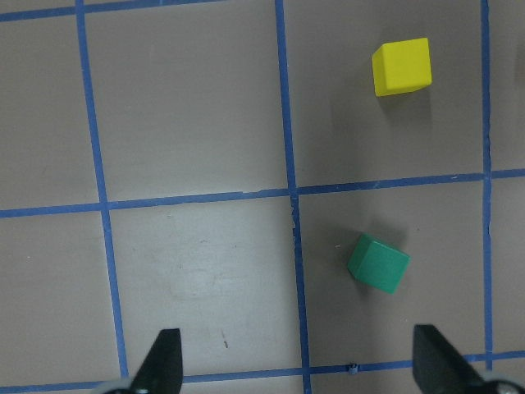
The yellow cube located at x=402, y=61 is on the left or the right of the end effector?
right
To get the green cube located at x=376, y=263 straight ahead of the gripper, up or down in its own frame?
down
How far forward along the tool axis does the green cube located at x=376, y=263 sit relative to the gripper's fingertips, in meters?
around 0.274 m
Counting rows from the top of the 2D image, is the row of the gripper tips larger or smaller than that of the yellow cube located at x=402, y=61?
larger
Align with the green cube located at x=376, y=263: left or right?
right
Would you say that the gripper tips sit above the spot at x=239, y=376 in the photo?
yes
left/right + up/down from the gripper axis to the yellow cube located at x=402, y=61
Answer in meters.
right by 0.136 m, up by 0.176 m
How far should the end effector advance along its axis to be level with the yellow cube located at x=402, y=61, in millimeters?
around 278 mm
